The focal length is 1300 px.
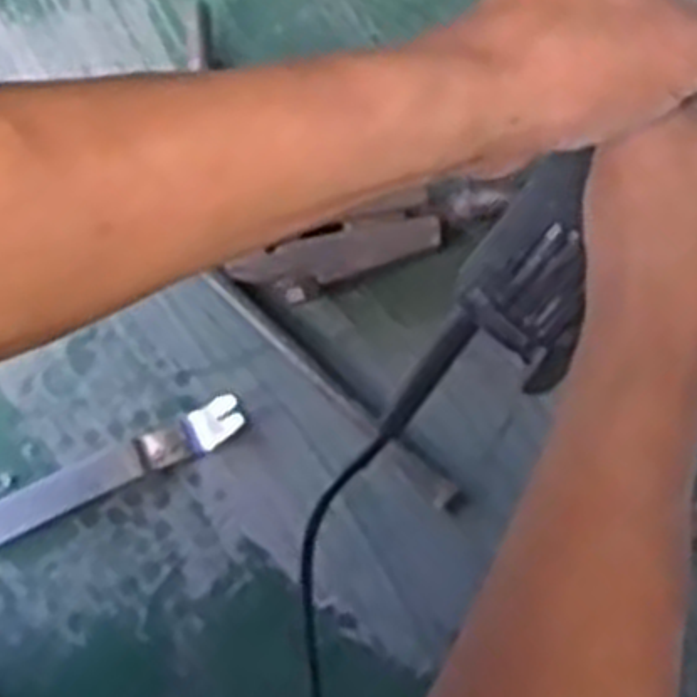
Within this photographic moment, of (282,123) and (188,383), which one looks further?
(188,383)

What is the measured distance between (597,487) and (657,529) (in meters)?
0.02

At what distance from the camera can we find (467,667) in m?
0.41

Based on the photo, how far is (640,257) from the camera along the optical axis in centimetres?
40.2

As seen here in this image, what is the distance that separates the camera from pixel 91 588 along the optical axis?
74.6 cm

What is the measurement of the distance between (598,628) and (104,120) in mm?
204

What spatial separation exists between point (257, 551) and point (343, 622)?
2.43 inches

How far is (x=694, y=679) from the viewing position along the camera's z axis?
0.75 m

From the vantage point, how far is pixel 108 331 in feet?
2.55

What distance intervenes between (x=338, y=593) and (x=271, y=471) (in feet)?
0.26

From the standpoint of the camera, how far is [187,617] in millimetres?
745

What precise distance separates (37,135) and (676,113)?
7.70 inches

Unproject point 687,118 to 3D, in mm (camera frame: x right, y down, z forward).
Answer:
(107, -72, 402)

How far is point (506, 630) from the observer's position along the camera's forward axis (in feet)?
1.33

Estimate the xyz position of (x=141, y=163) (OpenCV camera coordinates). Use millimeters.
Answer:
(-57, -51, 353)

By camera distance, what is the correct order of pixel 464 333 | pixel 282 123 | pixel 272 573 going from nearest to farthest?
pixel 282 123, pixel 464 333, pixel 272 573

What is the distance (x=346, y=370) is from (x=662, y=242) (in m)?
0.39

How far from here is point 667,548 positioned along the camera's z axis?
0.41m

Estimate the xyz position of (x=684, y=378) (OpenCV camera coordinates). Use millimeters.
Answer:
(103, 9, 404)

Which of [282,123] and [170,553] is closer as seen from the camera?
[282,123]

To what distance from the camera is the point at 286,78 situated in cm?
36.7

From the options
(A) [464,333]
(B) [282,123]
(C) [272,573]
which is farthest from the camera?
(C) [272,573]
